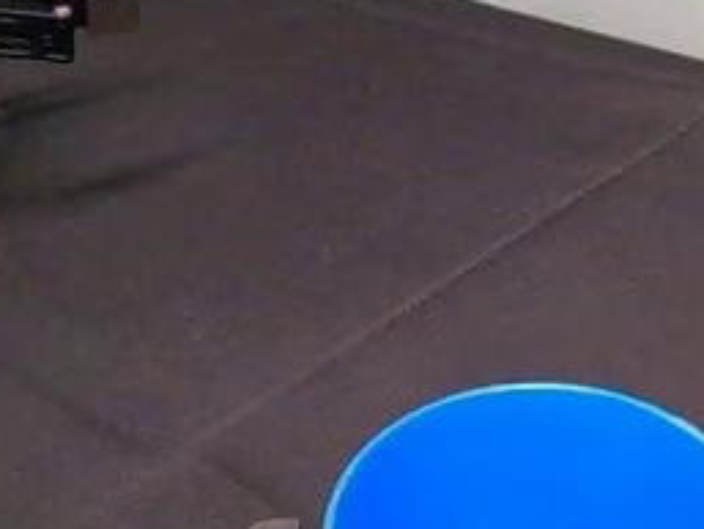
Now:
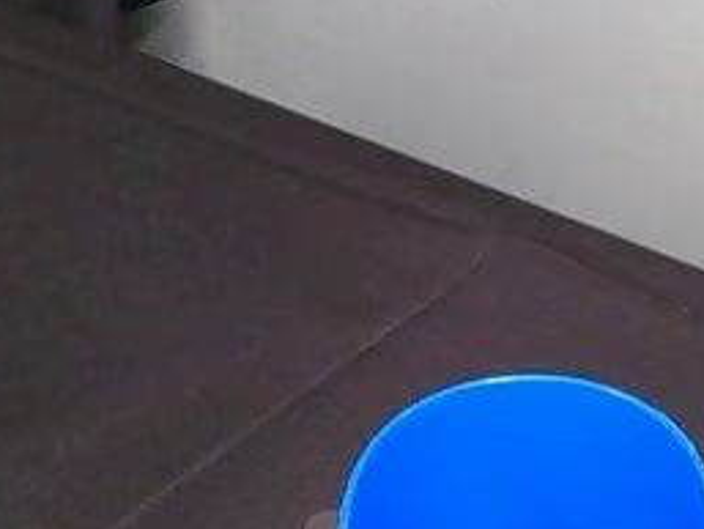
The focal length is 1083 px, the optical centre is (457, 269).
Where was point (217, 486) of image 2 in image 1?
[484, 283]
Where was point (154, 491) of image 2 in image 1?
[424, 286]
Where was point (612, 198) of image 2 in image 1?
out of view
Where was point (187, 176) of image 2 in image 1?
[399, 54]
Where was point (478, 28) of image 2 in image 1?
out of view
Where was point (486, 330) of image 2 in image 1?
out of view
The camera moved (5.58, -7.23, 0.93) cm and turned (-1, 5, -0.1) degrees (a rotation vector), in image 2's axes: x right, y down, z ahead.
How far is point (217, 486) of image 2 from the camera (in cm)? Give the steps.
In image 1: (484, 283)
Lens distortion: small
Without the rotation = (484, 283) rotated by (1, -5, 0.1) degrees = (389, 264)
Shift in y = 264 − 486 = -222 px
Pixels from centre = 264 − 269 = -5 px
Depth = (focal length × move down − pixels from centre × move ahead) / shift = (1083 × (-7.23) − (-5) × 0.93) / (-222) = (-7830.09 − (-4.65)) / (-222) = -7825.44 / (-222) = 35.2 cm
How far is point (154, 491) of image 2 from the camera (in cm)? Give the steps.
In image 1: (424, 286)
Lens distortion: small
Without the rotation = (424, 286) rotated by (1, -5, 0.1) degrees = (329, 267)
Shift in y = 267 − 491 = -224 px
Pixels from centre = 267 − 269 = -2 px
Depth = (focal length × move down − pixels from centre × move ahead) / shift = (1083 × (-7.23) − (-2) × 0.93) / (-224) = (-7830.09 − (-1.86)) / (-224) = -7828.23 / (-224) = 34.9 cm
